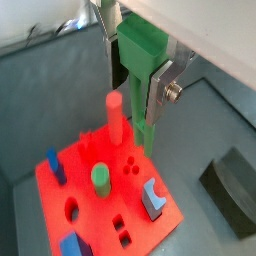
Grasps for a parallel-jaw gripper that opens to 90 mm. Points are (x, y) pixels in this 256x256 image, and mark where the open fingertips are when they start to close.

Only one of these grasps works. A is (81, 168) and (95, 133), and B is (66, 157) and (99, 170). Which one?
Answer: A

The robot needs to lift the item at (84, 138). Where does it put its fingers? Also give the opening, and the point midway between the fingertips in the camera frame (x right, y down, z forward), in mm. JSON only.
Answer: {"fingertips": [[74, 156], [100, 144]], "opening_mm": 57, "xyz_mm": [-82, 35, 342]}

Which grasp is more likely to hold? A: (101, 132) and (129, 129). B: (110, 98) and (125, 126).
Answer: B

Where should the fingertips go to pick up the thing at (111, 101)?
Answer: [[101, 114], [127, 111]]

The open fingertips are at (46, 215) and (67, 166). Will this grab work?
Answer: No

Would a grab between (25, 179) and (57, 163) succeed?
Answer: No

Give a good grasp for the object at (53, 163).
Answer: [[48, 175], [66, 162]]

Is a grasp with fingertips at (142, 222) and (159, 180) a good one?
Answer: Yes

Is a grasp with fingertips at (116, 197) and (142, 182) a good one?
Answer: No

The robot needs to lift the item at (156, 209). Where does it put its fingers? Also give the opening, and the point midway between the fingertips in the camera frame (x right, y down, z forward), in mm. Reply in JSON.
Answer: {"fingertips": [[142, 209], [159, 194]], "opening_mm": 41, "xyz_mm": [49, 103, 292]}

